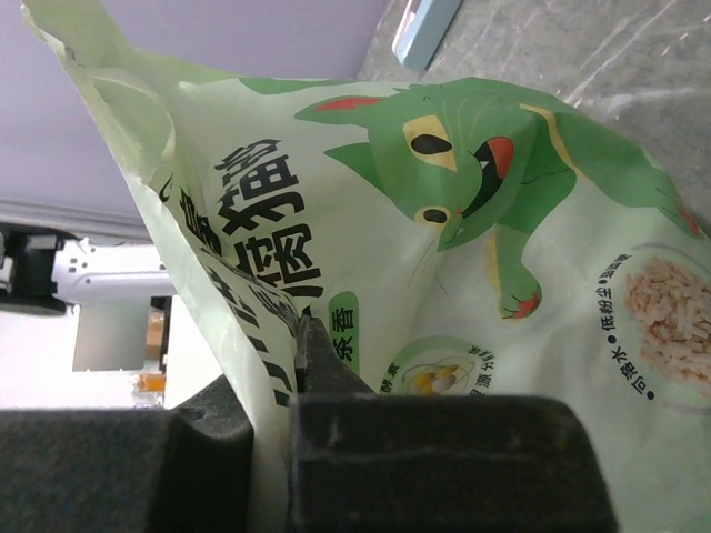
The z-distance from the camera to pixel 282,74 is 65.6 centimeters.
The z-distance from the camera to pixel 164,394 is 278.1 centimeters.
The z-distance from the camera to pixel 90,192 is 74.9 centimeters.
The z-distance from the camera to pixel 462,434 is 3.3 centimeters.
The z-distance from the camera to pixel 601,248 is 19.6 centimeters.
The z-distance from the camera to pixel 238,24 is 59.2 centimeters.
